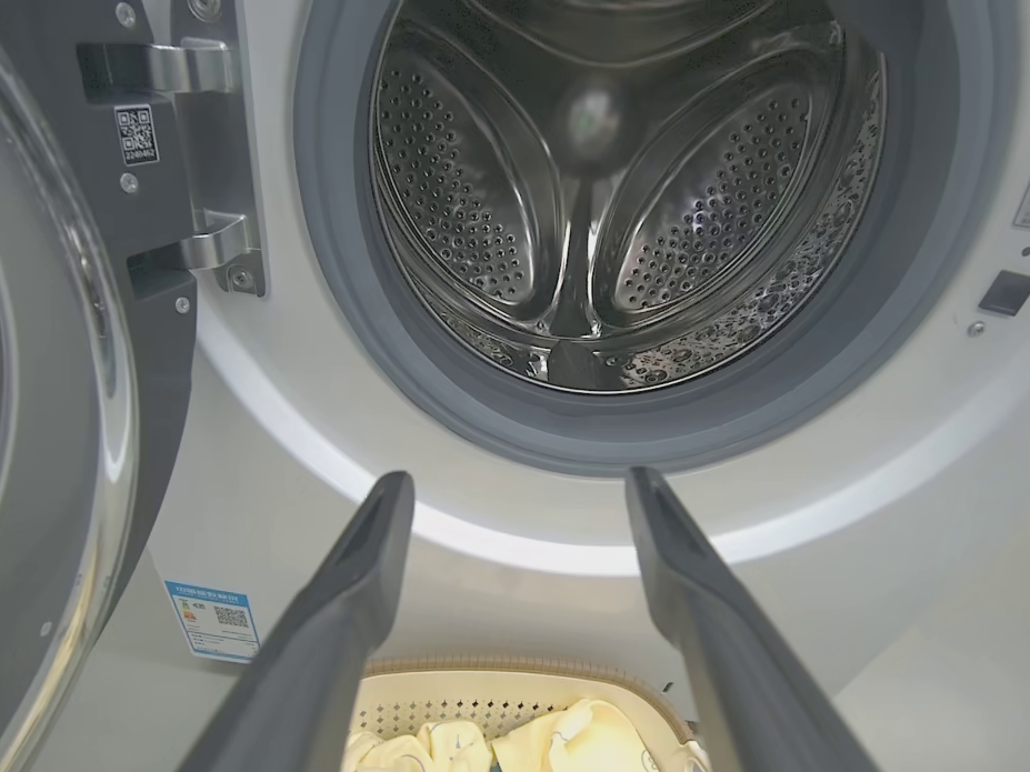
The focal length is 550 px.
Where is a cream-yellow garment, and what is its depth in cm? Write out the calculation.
Location: (576, 757)
Edges: (493, 749), (646, 749)
Apparent span = 646 - 493 = 153 px
True span ≈ 9.8 cm
Distance = focal length · true span / apparent span = 550 · 9.8 / 153 = 35.2 cm
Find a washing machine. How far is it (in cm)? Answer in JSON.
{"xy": [249, 253], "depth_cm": 24.9}
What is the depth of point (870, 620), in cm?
36.3
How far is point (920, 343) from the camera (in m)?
0.268
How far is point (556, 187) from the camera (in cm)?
50.2
